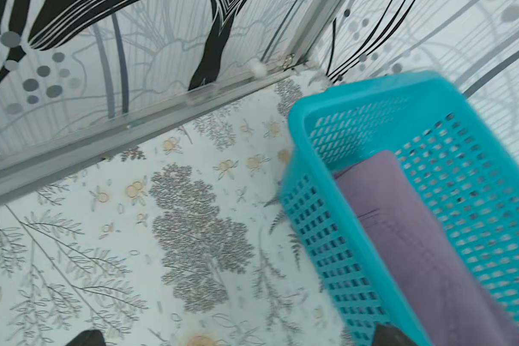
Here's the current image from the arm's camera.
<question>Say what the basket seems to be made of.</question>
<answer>The basket seems to be made of plastic.</answer>
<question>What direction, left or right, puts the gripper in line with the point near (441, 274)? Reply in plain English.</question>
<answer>My answer: right.</answer>
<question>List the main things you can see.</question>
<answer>A teal plastic basket with a folded purple cloth-like item in it, a patterned white surface, and a patterned backdrop behind a pale rail.</answer>
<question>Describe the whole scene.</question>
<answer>A teal basket with perforated sides sits on a white surface printed with trees and plants, and a folded purple item lies inside it. Behind it, a pale rail runs along the edge of the surface, with a black, grey and white patterned backdrop beyond. Dark tips, probably the gripper's, show at the bottom edge.</answer>
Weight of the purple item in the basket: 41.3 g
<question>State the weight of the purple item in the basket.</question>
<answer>41.3 g</answer>
